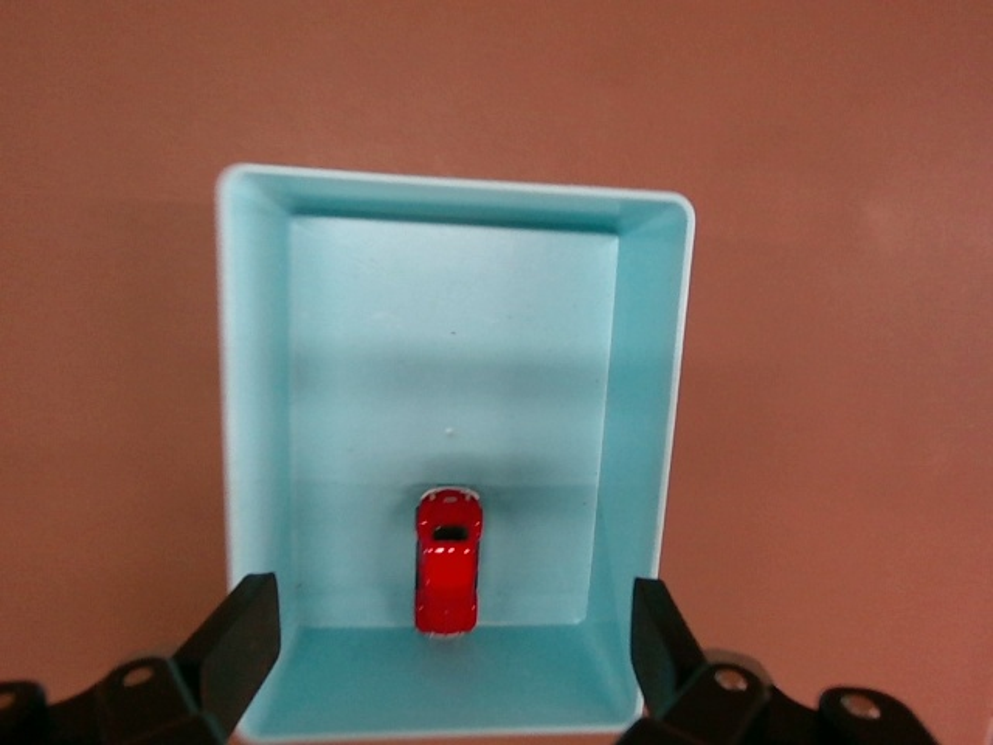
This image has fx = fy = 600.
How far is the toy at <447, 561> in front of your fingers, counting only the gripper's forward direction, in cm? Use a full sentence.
The toy at <447, 561> lies ahead of the gripper tips, along the gripper axis, by 21.5 centimeters.
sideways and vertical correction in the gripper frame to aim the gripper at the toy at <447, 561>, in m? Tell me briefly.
Go 0.021 meters to the left and 0.086 meters down.
